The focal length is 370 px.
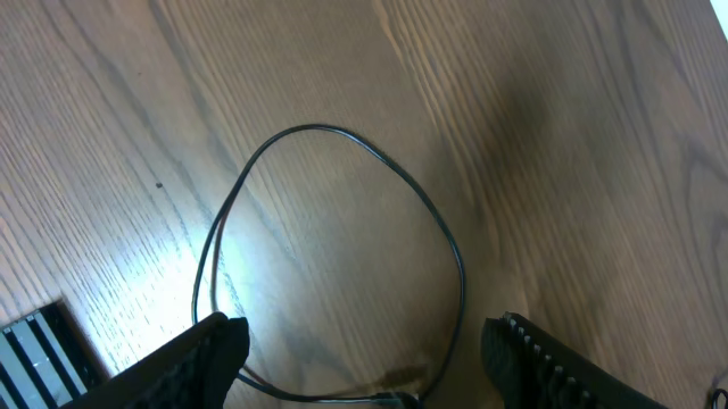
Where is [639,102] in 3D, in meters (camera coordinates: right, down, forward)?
(0.298, -0.111, 0.398)

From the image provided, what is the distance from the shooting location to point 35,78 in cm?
33.0

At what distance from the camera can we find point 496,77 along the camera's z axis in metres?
0.379

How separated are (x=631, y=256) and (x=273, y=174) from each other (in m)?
0.390

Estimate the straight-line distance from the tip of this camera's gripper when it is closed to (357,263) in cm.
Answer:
27.0

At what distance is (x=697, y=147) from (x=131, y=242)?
1.965 feet

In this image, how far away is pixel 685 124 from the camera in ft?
1.329

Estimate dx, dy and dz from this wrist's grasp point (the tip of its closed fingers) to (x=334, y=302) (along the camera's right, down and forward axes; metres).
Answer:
(-0.030, 0.062, 0.266)

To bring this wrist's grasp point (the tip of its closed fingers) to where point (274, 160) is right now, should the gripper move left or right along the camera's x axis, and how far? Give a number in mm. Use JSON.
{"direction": "left", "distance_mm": 87}

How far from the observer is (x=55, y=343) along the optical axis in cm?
31.5

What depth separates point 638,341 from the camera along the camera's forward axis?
40.0 centimetres

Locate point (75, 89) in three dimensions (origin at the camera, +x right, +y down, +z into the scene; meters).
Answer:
(-0.266, -0.106, 0.333)

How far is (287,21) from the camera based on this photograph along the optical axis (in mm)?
354

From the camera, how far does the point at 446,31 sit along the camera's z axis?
1.223 feet

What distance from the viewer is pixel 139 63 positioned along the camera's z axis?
1.113ft

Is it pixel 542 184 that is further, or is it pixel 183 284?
pixel 542 184

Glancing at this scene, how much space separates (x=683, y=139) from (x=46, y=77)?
2.119 ft

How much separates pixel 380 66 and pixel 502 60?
0.419ft

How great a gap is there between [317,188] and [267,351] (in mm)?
165

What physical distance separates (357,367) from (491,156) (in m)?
0.253

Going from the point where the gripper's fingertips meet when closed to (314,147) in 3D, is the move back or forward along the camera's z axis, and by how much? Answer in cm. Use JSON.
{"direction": "forward", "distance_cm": 26.3}

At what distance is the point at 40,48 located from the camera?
12.98 inches

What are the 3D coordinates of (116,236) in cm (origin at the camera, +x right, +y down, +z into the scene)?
(-23.1, 3.0, 33.8)

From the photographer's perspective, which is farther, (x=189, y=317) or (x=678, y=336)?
(x=678, y=336)

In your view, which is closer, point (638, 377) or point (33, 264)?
point (33, 264)
